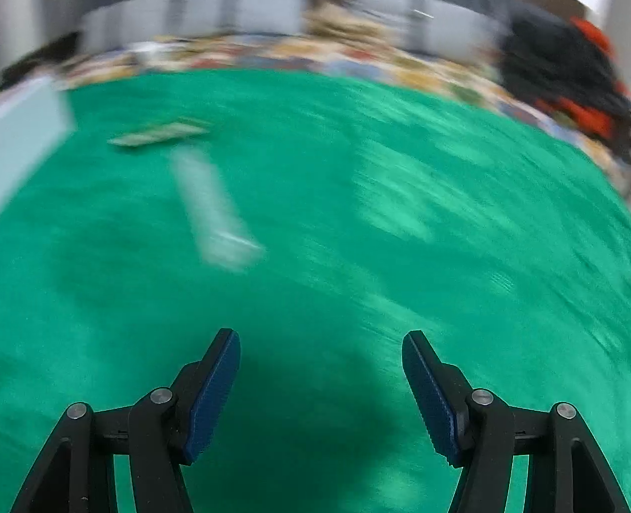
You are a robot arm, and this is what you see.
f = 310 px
### The flat packet at (x=159, y=134) vs the green cloth at (x=372, y=249): is the first one farther from the camera?
yes

### What is the distance between the flat packet at (x=159, y=134) and the green cloth at (x=372, y=249), measured point to point?
24.4 centimeters

### If I'm looking through this camera, how far away is point (x=122, y=462)?
10.3 centimeters

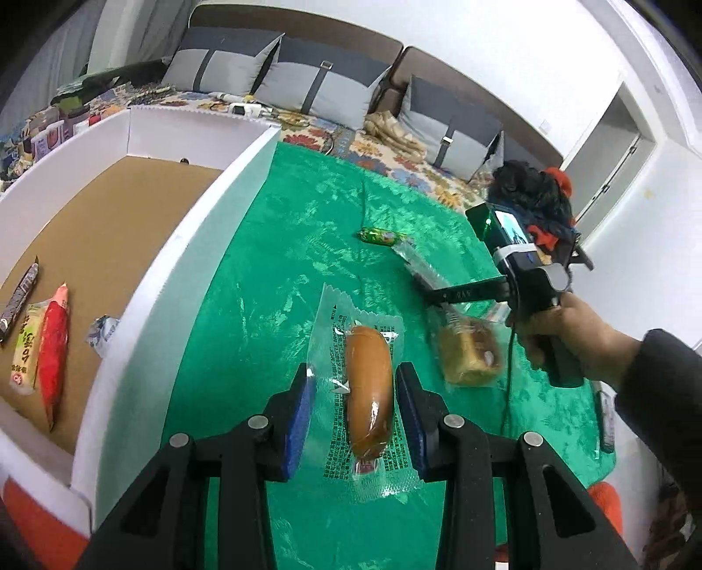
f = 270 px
### The sausage at (x=367, y=386) vs the green cloth at (x=285, y=272): is the first one farther from the camera?
no

### What is the distance between the small cake at (x=470, y=355) and the green cloth at (x=285, y=272), measured point to point?
22.9 centimeters

### If I'm looking through this camera, how far away is the white box at (x=184, y=246)?
15.6 centimeters

